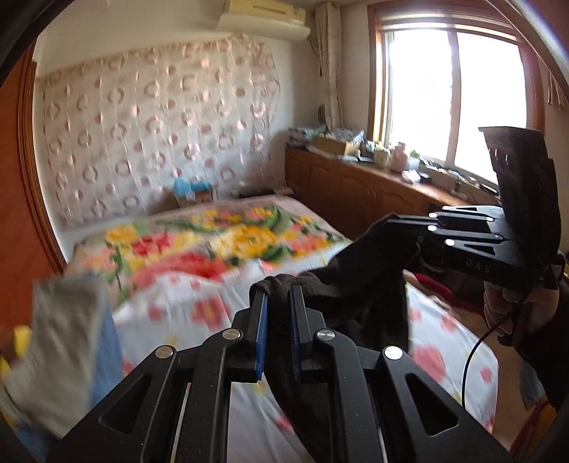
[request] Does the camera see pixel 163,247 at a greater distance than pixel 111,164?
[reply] nope
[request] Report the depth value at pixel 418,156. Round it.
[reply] around 4 feet
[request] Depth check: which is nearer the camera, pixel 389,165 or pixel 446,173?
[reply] pixel 446,173
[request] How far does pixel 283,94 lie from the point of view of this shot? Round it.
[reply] around 6 feet
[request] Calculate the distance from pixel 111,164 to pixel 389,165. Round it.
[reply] around 8 feet
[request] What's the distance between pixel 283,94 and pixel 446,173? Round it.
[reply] around 5 feet
